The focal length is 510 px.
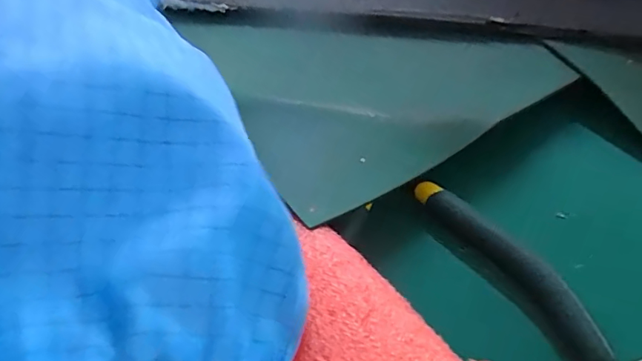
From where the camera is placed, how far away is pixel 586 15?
0.22 meters

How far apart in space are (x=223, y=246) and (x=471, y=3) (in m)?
0.19

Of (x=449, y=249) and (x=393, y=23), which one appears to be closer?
(x=449, y=249)

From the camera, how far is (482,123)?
0.645 feet

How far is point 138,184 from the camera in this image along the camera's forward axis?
10.5 cm

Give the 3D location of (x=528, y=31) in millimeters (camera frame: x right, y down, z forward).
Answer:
(91, -65, 225)

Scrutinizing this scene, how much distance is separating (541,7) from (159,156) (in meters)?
0.20

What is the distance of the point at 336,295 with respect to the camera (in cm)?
14.4

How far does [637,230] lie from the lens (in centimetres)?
19.9

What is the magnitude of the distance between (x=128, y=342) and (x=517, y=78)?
0.18m

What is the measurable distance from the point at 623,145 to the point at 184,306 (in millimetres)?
185

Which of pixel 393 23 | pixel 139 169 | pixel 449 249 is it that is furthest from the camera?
pixel 393 23

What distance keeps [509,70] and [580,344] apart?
111mm

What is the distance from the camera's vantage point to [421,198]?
197 millimetres

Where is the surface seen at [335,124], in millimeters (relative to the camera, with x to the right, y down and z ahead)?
(6, -22, 203)

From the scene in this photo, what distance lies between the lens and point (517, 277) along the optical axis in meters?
0.17

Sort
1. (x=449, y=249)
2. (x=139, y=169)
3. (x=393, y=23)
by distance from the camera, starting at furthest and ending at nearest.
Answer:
(x=393, y=23) → (x=449, y=249) → (x=139, y=169)

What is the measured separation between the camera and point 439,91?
0.21 meters

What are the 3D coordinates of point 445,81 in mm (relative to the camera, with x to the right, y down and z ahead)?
(51, -41, 213)

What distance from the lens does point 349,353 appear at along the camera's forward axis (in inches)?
5.19
